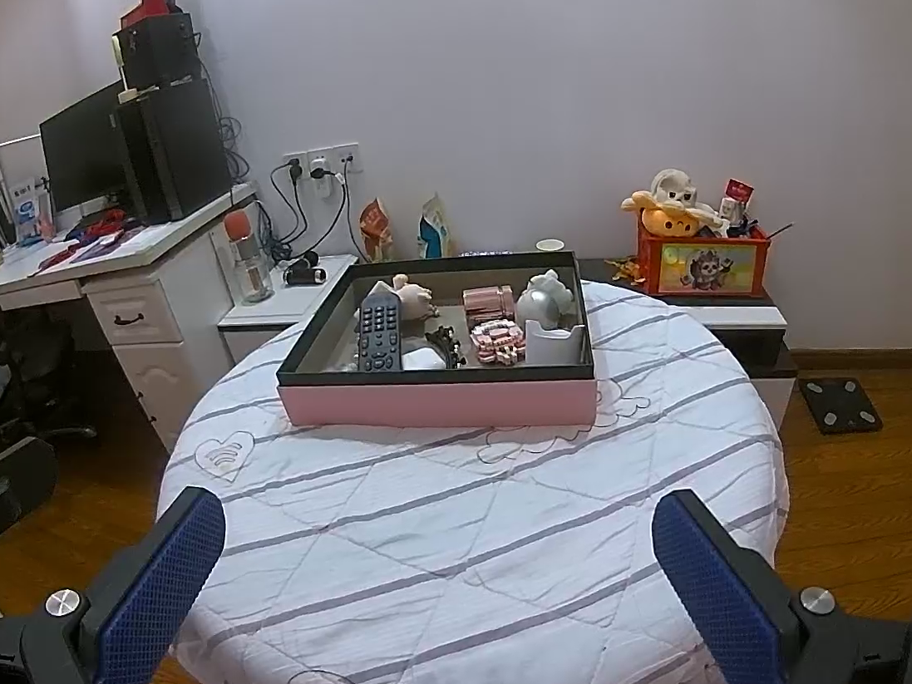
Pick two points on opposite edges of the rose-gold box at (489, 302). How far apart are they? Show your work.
Actual size ≈ 5.3 cm
Edges: (465, 308), (514, 298)
Size in pixels = √((514 - 465)² + (308 - 298)²) = 50 px
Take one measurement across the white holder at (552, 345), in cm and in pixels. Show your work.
Actual size ≈ 5.1 cm
Edges: (525, 342), (581, 344)
Size in pixels = √((581 - 525)² + (344 - 342)²) = 56 px
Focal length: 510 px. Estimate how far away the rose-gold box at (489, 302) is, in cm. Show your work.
Distance = focal length × actual size / size in pixels = 510 × 5.3 / 50 = 54.1 cm
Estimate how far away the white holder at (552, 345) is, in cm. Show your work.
Distance = focal length × actual size / size in pixels = 510 × 5.1 / 56 = 46.4 cm
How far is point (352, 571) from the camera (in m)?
0.329
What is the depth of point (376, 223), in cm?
141.2
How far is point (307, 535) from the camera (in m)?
0.360
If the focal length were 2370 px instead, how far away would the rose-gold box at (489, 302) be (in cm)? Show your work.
Distance = focal length × actual size / size in pixels = 2370 × 5.3 / 50 = 251.2 cm
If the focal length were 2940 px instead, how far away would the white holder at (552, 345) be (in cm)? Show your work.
Distance = focal length × actual size / size in pixels = 2940 × 5.1 / 56 = 267.7 cm
